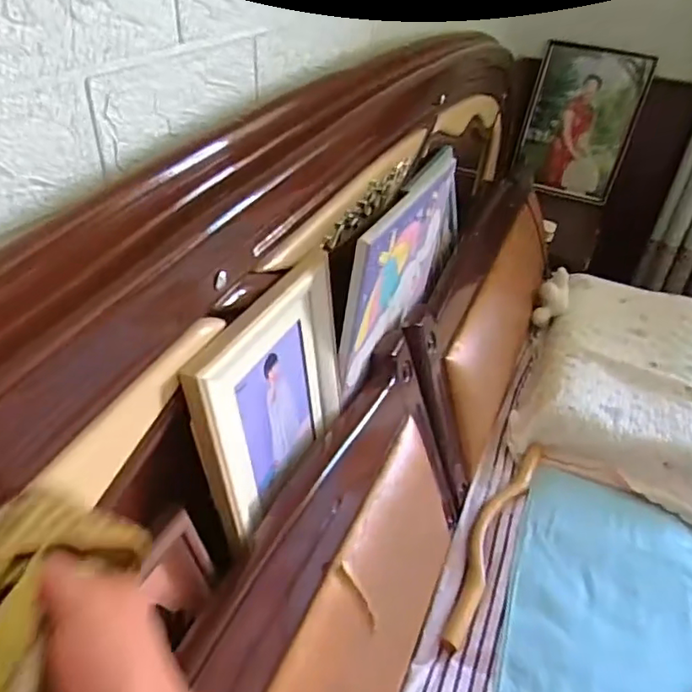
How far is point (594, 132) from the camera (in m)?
1.666
